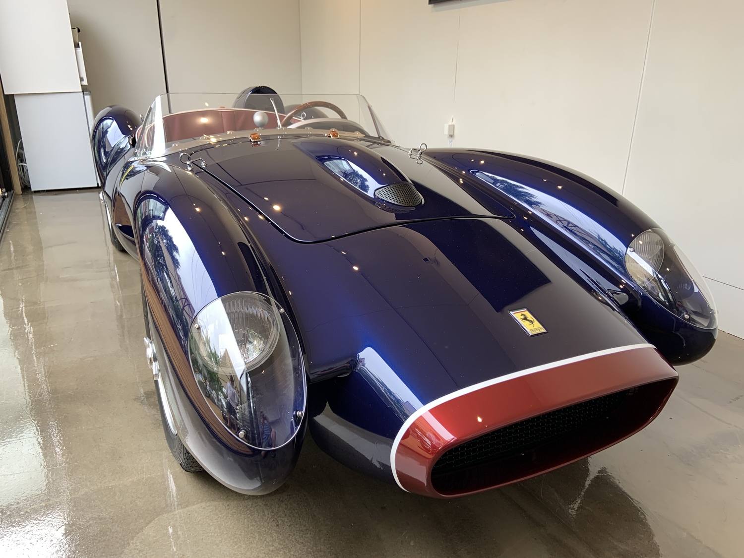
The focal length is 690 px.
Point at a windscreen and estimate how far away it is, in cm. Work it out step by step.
Pixel: (248, 117)
Edge pixels: (144, 123), (371, 110)
Size in the image = √((371 − 144)² + (123 − 110)²) = 227 px
True size ≈ 107.9 cm
Distance = focal length × true size ÷ size in the image = 690 × 107.9 ÷ 227 = 328.0 cm
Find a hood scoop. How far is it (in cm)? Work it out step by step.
Pixel: (363, 172)
Edge pixels: (299, 139), (419, 205)
Size in the image = √((419 − 299)² + (205 − 139)²) = 137 px
True size ≈ 49.2 cm
Distance = focal length × true size ÷ size in the image = 690 × 49.2 ÷ 137 = 247.8 cm
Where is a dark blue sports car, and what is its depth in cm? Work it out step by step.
Pixel: (388, 296)
Edge pixels: (111, 229), (696, 358)
Size in the image = √((696 − 111)² + (358 − 229)²) = 599 px
True size ≈ 174.4 cm
Distance = focal length × true size ÷ size in the image = 690 × 174.4 ÷ 599 = 200.9 cm
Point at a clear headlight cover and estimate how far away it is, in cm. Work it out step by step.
Pixel: (250, 368)
Edge pixels: (224, 295), (277, 447)
Size in the image = √((277 − 224)² + (447 − 295)²) = 161 px
True size ≈ 40.9 cm
Distance = focal length × true size ÷ size in the image = 690 × 40.9 ÷ 161 = 175.3 cm
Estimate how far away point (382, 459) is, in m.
1.753
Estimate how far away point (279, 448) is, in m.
1.728
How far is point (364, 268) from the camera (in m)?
2.047
